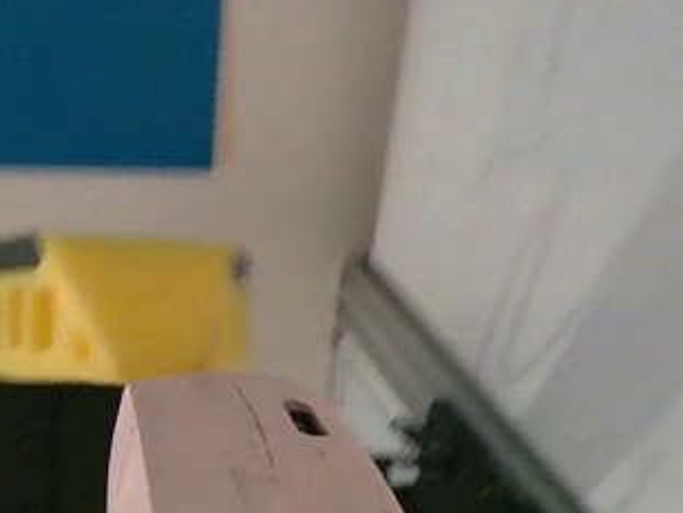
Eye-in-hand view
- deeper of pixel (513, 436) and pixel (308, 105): Pixel (308, 105)
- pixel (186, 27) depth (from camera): 66.2 cm
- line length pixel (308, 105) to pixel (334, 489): 65.6 cm
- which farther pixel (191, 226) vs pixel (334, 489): Pixel (191, 226)
